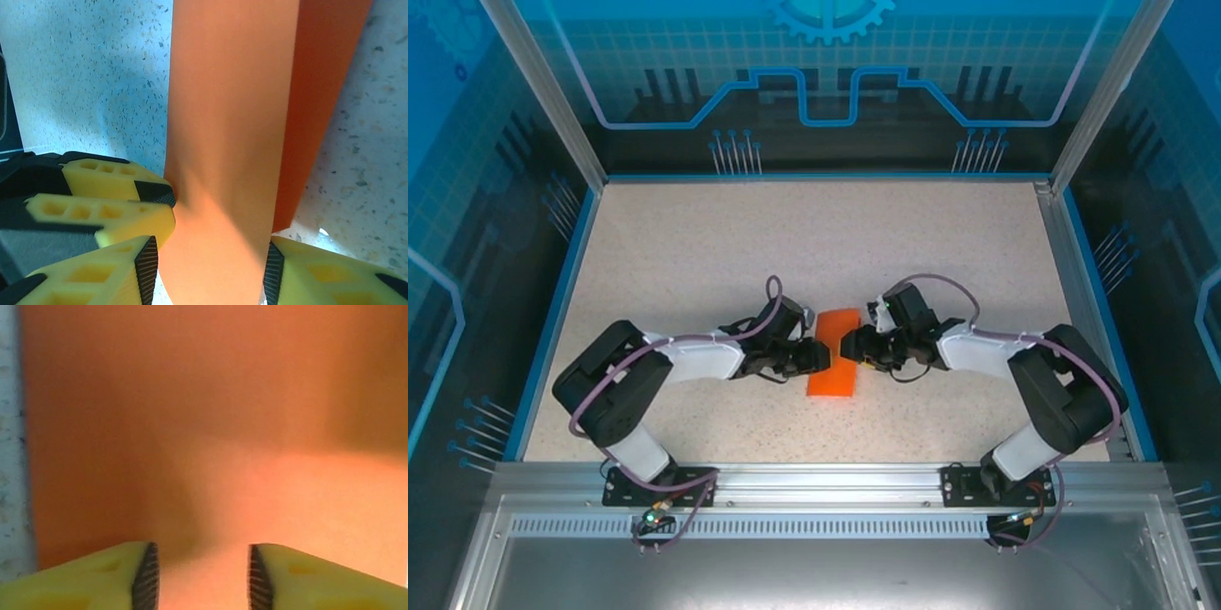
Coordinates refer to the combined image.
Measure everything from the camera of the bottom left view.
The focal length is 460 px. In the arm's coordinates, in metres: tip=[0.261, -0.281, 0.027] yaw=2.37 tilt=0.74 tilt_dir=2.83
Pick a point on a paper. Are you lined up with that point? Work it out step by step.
Paper: at (232, 352)
Spot straight below the gripper: (173, 544)
Error right in the image ≈ 0.014 m
Error up in the image ≈ 0.043 m
Image right, in the arm's axes = (cos(yaw), sin(yaw)) = (cos(2.37), sin(2.37)) = (-0.717, 0.697)
Image up, in the arm's axes = (-sin(yaw), cos(yaw)) = (-0.697, -0.717)
Move = error right × image right + error up × image up = 0.014 × (-0.717, 0.697) + 0.043 × (-0.697, -0.717) = (-0.040, -0.021) m
New position = tip + move = (0.261, -0.281) + (-0.040, -0.021) = (0.221, -0.302) m
Distance to move = √((-0.040)² + (-0.021)²) = 0.045 m
Lined up (within 0.02 m)? 0.045 ≥ 0.02, so no
